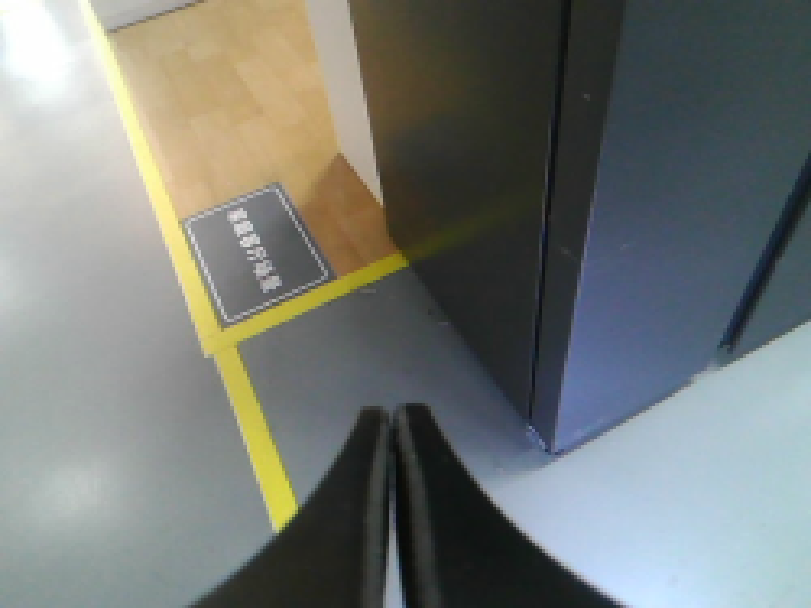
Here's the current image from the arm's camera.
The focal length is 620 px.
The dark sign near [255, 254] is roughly 27cm across.
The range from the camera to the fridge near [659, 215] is 71cm.
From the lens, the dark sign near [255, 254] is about 151cm away.
